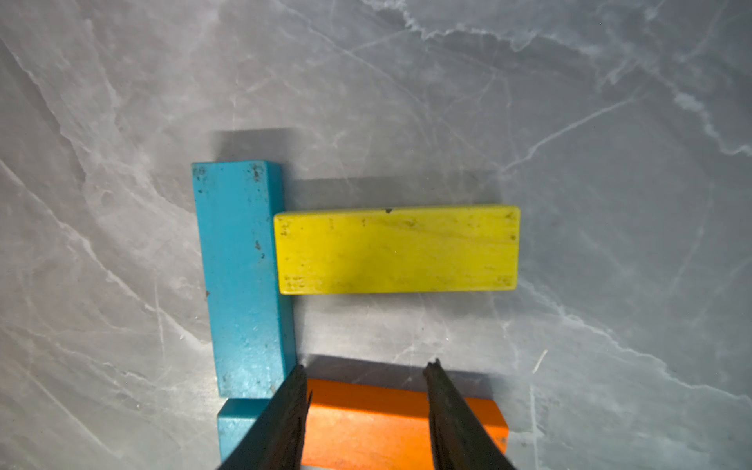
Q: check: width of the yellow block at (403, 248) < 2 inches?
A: yes
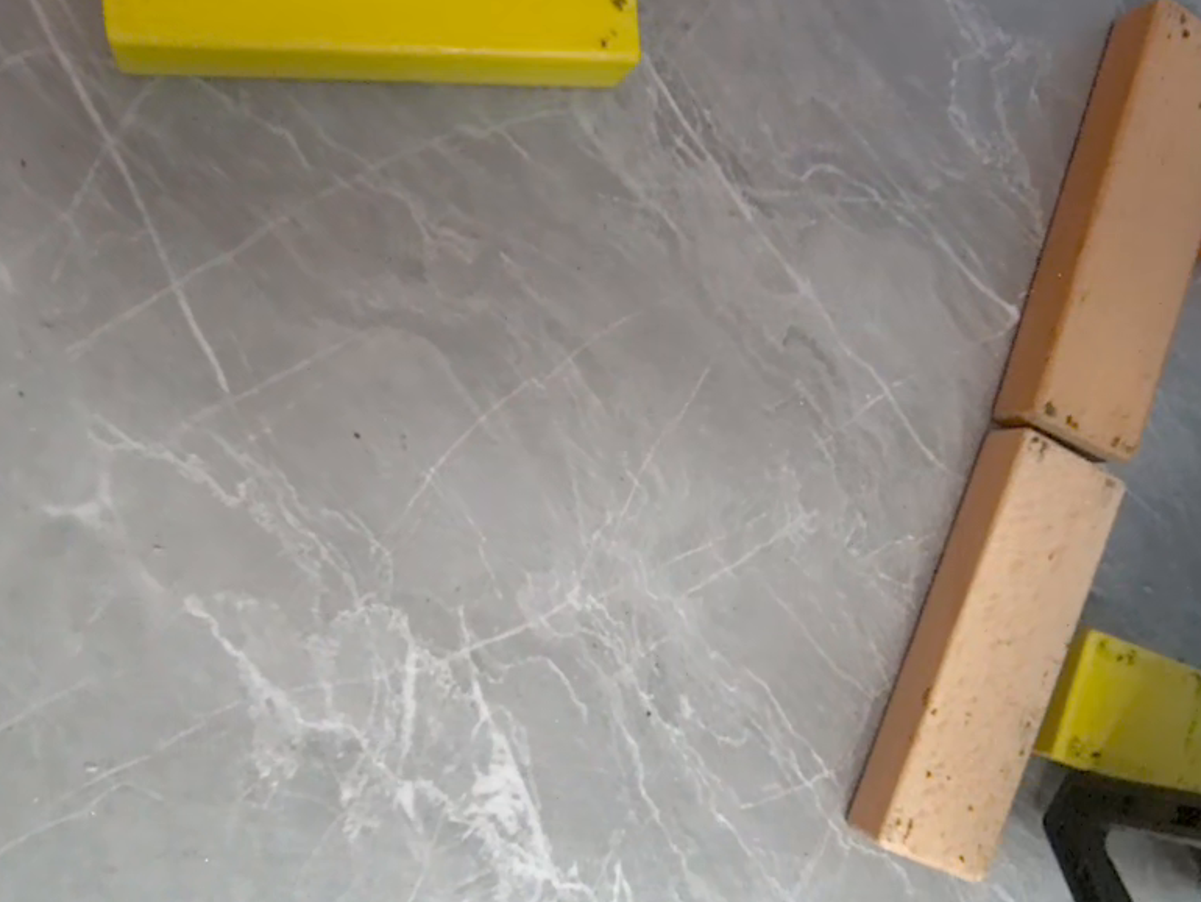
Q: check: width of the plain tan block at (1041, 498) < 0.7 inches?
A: no
